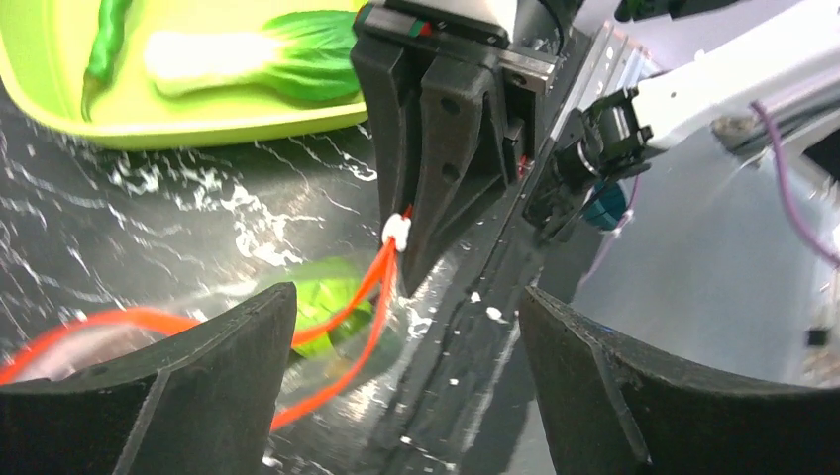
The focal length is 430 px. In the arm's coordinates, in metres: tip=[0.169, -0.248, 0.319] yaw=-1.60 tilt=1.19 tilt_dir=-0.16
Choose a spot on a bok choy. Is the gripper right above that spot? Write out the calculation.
Bok choy: pixel (258, 64)
Where the gripper would land: (309, 342)
Offset right in the picture ≈ -0.077 m
Offset up in the picture ≈ 0.266 m
Picture right, in the arm's axes = (cos(yaw), sin(yaw)) = (cos(-1.60), sin(-1.60)) = (-0.029, -1.000)
Picture up, in the arm's axes = (-sin(yaw), cos(yaw)) = (1.000, -0.029)
Move = offset right · picture right + offset up · picture up = -0.077 · (-0.029, -1.000) + 0.266 · (1.000, -0.029) = (0.268, 0.069) m
Target = tip + move = (0.169, -0.248) + (0.268, 0.069) = (0.437, -0.179) m
Distance to move = √(0.268² + 0.069²) = 0.277 m
Lined up (within 0.02 m)? 0.277 ≥ 0.02, so no
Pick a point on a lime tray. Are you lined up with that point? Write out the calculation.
Lime tray: pixel (198, 134)
Where the gripper would land: (309, 342)
Offset right in the picture ≈ -0.116 m
Offset up in the picture ≈ 0.170 m
Picture right, in the arm's axes = (cos(yaw), sin(yaw)) = (cos(-1.60), sin(-1.60)) = (-0.029, -1.000)
Picture up, in the arm's axes = (-sin(yaw), cos(yaw)) = (1.000, -0.029)
Move = offset right · picture right + offset up · picture up = -0.116 · (-0.029, -1.000) + 0.170 · (1.000, -0.029) = (0.173, 0.111) m
Target = tip + move = (0.169, -0.248) + (0.173, 0.111) = (0.342, -0.137) m
Distance to move = √(0.173² + 0.111²) = 0.206 m
Lined up (within 0.02 m)? 0.206 ≥ 0.02, so no
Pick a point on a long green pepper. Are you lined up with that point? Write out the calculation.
Long green pepper: pixel (103, 41)
Where the gripper would land: (309, 342)
Offset right in the picture ≈ -0.216 m
Offset up in the picture ≈ 0.270 m
Picture right, in the arm's axes = (cos(yaw), sin(yaw)) = (cos(-1.60), sin(-1.60)) = (-0.029, -1.000)
Picture up, in the arm's axes = (-sin(yaw), cos(yaw)) = (1.000, -0.029)
Move = offset right · picture right + offset up · picture up = -0.216 · (-0.029, -1.000) + 0.270 · (1.000, -0.029) = (0.276, 0.208) m
Target = tip + move = (0.169, -0.248) + (0.276, 0.208) = (0.445, -0.040) m
Distance to move = √(0.276² + 0.208²) = 0.346 m
Lined up (within 0.02 m)? 0.346 ≥ 0.02, so no
